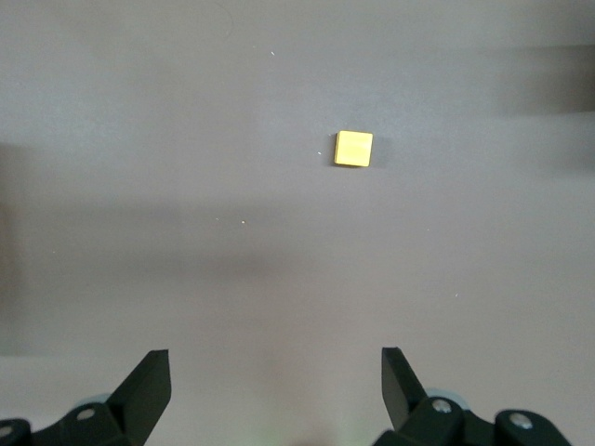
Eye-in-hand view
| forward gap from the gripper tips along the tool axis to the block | 39.7 centimetres |
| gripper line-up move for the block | 9.5 centimetres right, 12.7 centimetres up |
